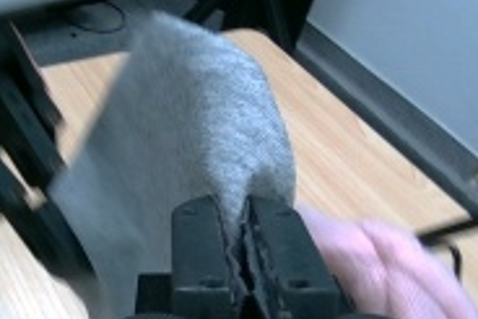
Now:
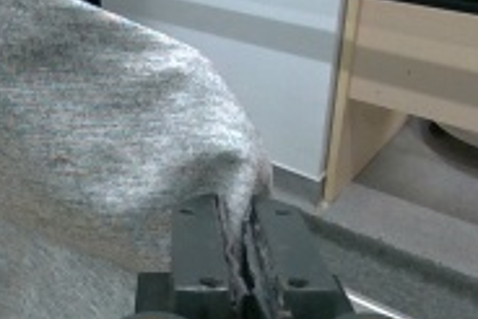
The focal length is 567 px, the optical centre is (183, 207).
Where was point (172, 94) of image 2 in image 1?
moved
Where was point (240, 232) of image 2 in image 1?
moved
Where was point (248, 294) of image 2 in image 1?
on the gripper
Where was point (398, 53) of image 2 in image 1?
out of view
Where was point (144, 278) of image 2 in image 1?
on the gripper
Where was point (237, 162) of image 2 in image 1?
moved
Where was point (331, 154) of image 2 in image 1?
out of view
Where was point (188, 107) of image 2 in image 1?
moved
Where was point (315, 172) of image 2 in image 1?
out of view
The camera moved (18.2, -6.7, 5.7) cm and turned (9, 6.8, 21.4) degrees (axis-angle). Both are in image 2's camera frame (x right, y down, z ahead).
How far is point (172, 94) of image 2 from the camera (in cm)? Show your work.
Same point in image 1: it moved, so can't triangulate
Depth by eye ≈ 12.3 cm
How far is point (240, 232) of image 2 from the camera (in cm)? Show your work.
Same point in image 1: it moved, so can't triangulate
Depth by eye ≈ 11.0 cm
